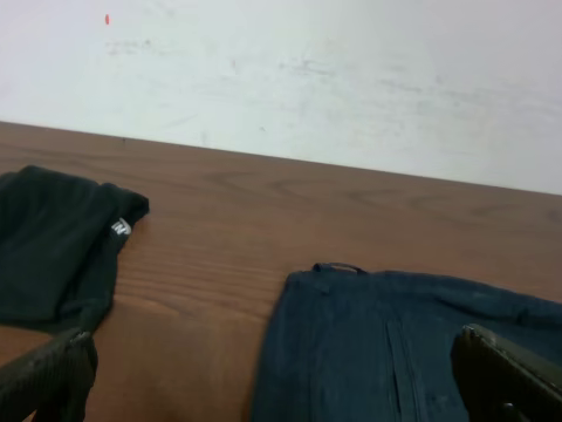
If I drew a straight line from the point at (x=404, y=185) to the white wall at (x=368, y=70), how long would it be?
[A] 0.343 m [B] 0.184 m [C] 0.099 m
=> [B] 0.184 m
Please tell me the depth of the point at (x=89, y=308) as seen from the camera.
[A] 0.419 m [B] 0.289 m
=> [B] 0.289 m
Where along the depth axis is the white wall at (x=368, y=70), counting from the camera?
[A] 0.882 m [B] 0.540 m [C] 1.442 m
=> [B] 0.540 m
Say whether the point at (x=513, y=164) is located less than 0.33 m from the camera that shot this.
[A] No [B] Yes
=> [A] No
What's the z-distance of the point at (x=404, y=185) from the camera?
[A] 0.152 m [B] 0.302 m [C] 0.076 m [D] 0.600 m
=> [D] 0.600 m
